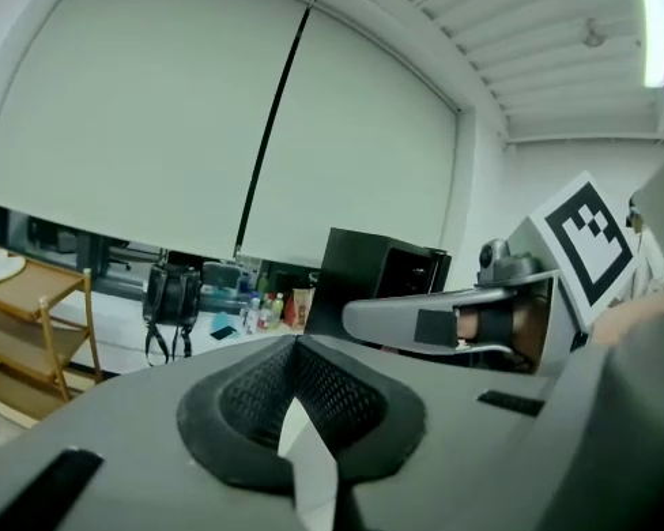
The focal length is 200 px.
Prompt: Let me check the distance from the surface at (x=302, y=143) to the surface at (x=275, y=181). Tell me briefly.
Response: I'd say 10.2 inches.

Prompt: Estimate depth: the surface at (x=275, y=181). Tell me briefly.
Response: Around 36.8 inches.

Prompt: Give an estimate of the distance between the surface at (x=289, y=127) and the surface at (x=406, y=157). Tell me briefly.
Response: Roughly 35.1 inches.

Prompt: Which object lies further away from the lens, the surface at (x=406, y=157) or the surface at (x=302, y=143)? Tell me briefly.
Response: The surface at (x=406, y=157) is further.

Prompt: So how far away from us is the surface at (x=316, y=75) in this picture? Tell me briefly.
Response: Roughly 34.1 inches.

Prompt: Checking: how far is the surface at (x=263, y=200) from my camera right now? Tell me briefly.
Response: Around 36.7 inches.

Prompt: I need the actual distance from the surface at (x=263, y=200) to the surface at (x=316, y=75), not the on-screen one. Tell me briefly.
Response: Just about 31.6 inches.

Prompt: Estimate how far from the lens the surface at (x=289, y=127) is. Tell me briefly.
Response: The camera is 34.9 inches from the surface at (x=289, y=127).

